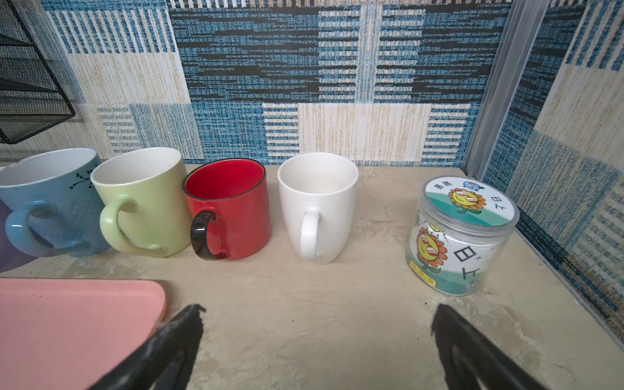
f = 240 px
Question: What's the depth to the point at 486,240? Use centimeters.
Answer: Approx. 19.9 cm

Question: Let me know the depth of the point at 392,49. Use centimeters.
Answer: Approx. 39.7 cm

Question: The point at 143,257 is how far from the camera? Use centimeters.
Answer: Approx. 29.3 cm

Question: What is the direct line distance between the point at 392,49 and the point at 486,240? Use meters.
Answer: Approx. 0.336 m

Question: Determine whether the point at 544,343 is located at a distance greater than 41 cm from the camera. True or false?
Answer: False

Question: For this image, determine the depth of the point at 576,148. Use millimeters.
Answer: Approx. 286 mm

